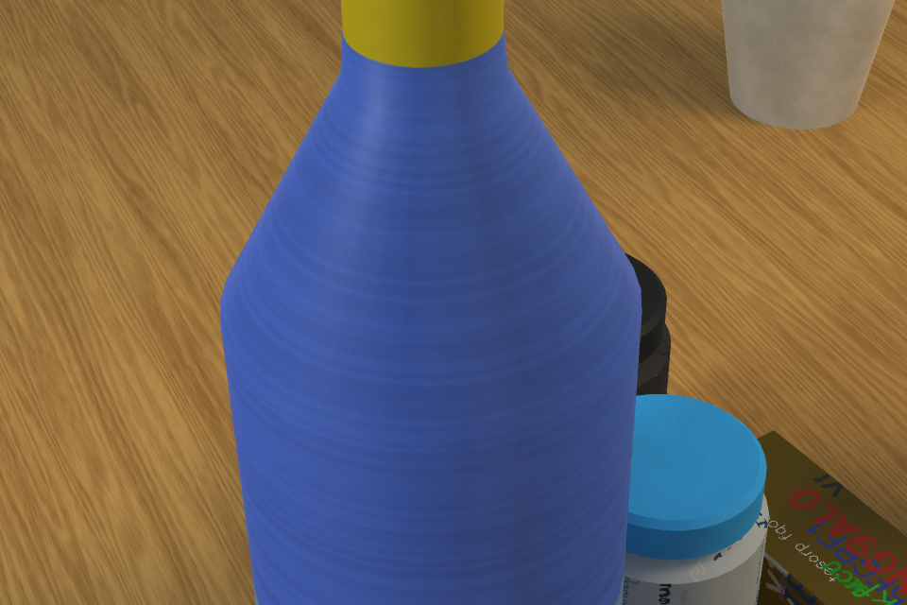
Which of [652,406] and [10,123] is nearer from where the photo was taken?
[652,406]

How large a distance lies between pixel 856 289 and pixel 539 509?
0.431 meters

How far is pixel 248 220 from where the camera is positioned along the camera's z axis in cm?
77.9

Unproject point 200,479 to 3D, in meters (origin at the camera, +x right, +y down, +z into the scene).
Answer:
(-0.097, 0.068, 0.641)

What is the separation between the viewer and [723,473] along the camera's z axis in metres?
0.457

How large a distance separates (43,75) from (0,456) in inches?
11.88

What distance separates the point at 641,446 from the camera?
0.466 m

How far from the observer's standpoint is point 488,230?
0.309m

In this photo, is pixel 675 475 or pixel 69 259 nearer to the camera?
pixel 675 475

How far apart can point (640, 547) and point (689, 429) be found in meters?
0.041

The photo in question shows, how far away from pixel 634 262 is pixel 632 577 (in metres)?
0.139

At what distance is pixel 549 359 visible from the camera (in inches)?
12.50

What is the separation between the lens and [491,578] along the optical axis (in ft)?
1.113

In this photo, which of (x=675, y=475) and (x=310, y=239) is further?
(x=675, y=475)

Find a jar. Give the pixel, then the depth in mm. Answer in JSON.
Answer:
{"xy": [693, 506], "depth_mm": 447}

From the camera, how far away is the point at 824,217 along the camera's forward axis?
2.540 ft

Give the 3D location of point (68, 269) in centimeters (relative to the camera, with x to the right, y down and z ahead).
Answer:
(-17.4, -1.5, 75.1)

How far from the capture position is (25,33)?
36.52 inches
